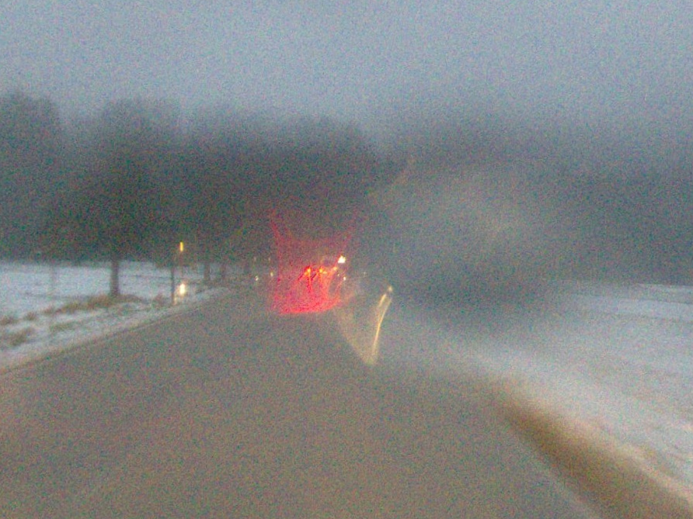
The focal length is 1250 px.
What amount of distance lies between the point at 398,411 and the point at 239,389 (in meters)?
3.04

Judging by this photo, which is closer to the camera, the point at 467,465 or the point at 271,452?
the point at 467,465

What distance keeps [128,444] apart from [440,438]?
9.18 ft

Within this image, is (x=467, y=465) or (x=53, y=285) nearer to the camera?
(x=467, y=465)

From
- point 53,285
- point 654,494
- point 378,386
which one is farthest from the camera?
point 53,285

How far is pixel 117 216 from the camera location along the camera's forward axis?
52.1 m

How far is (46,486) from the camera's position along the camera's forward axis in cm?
874

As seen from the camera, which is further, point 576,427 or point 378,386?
point 378,386

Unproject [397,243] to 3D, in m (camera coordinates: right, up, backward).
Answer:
(1.97, 0.60, -48.74)

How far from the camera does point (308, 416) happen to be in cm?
1307

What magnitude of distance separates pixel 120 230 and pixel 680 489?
155 ft

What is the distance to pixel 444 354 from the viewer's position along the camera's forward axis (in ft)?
71.8

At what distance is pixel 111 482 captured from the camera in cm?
890

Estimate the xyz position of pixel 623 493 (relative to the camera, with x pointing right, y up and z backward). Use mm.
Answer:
(1904, -1535, -8591)

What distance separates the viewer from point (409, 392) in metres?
15.1

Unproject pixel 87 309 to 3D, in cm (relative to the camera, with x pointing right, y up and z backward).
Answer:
(-841, -157, -4079)

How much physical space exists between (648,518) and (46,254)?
22.4m

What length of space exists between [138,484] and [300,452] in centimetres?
187

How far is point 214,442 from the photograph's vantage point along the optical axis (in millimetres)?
11065

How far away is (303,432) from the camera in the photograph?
11.9m

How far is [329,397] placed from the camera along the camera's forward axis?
14987 mm

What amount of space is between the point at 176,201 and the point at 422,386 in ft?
134

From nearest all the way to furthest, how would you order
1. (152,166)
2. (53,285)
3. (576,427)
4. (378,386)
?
1. (576,427)
2. (378,386)
3. (53,285)
4. (152,166)
